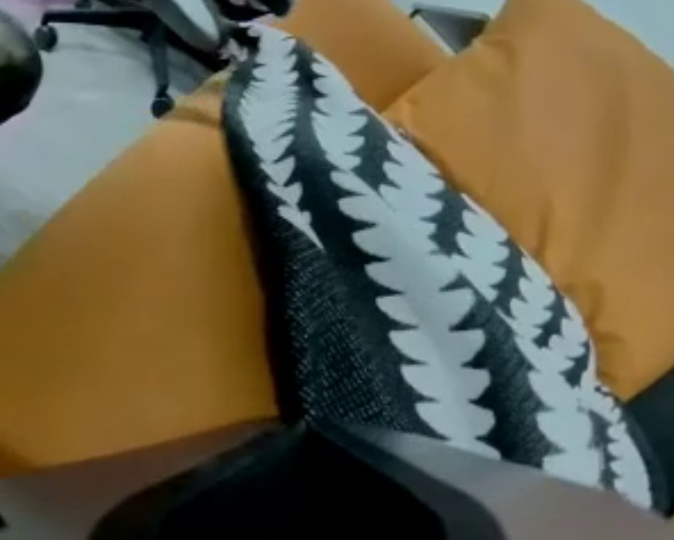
Prompt: Find the distance between the spot at pixel 85,85 and the camera. (Unit: cm) Answer in a sentence.
Response: The camera is 71.1 centimeters from the spot at pixel 85,85.

Prompt: Which one is deeper in the image, the spot at pixel 128,46 or the spot at pixel 372,60? Answer in a sentence.
Response: The spot at pixel 128,46 is further away.

Prompt: The spot at pixel 215,62 or the spot at pixel 372,160, farther from camera? Answer in a sentence.
Response: The spot at pixel 215,62 is deeper.

